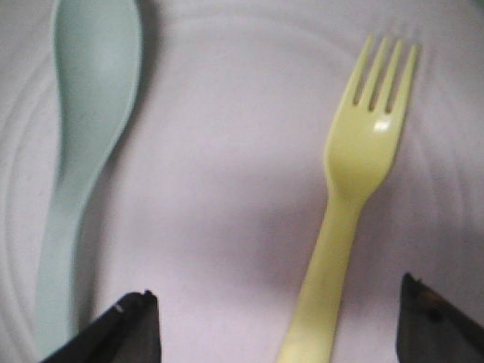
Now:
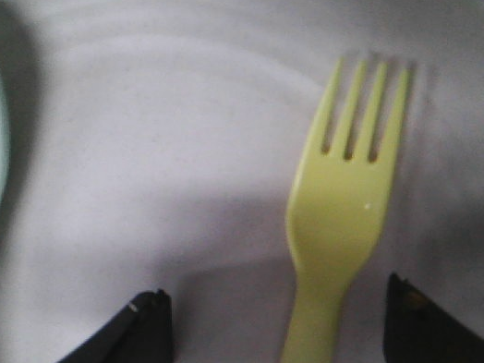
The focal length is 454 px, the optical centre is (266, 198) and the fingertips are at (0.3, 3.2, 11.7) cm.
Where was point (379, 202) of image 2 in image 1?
[391, 142]
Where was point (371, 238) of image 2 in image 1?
[384, 167]
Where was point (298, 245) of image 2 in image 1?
[331, 168]
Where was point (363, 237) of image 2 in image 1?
[379, 165]
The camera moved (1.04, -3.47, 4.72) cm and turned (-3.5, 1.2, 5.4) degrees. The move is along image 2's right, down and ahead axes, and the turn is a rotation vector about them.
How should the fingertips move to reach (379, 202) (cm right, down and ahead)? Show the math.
Match in image 1: (391, 142)
Lens distortion: small
Without the rotation = (391, 142) rotated by (3.5, -1.2, -5.4) degrees = (375, 103)
Shift in y = 103 - 202 = -99 px
Pixels from centre = 103 - 198 = -95 px
Depth = (focal length * move down - pixels from centre * move ahead) / shift = (454 * (-3.47) - (-95) * 4.72) / (-99) = (-1575.38 - (-448.4)) / (-99) = -1126.98 / (-99) = 11.4 cm
Right of the camera = (x - centre x) * depth / focal length = (379 - 266) * 11.4 / 454 = 2.8 cm
Down from the camera = (y - centre y) * depth / focal length = (202 - 198) * 11.4 / 454 = 0.1 cm
From the fingertips = (right, down, depth) - fingertips = (2.8, 0.1, 11.4) - (0.3, 3.2, 11.7) = (2.5, -3.1, -0.3) cm
Between the fingers? no
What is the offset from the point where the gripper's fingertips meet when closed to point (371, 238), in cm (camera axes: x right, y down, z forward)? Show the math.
Match in image 1: (384, 167)
Lens distortion: small
Without the rotation = (384, 167) rotated by (3.5, -1.2, -5.4) degrees = (370, 129)
Shift in y = 129 - 238 = -109 px
Pixels from centre = 129 - 198 = -69 px
Depth = (focal length * move down - pixels from centre * move ahead) / shift = (454 * (-3.47) - (-69) * 4.72) / (-109) = (-1575.38 - (-325.68)) / (-109) = -1249.7 / (-109) = 11.5 cm
Right of the camera = (x - centre x) * depth / focal length = (371 - 266) * 11.5 / 454 = 2.7 cm
Down from the camera = (y - centre y) * depth / focal length = (238 - 198) * 11.5 / 454 = 1.0 cm
From the fingertips = (right, down, depth) - fingertips = (2.7, 1.0, 11.5) - (0.3, 3.2, 11.7) = (2.4, -2.2, -0.2) cm
Between the fingers? no
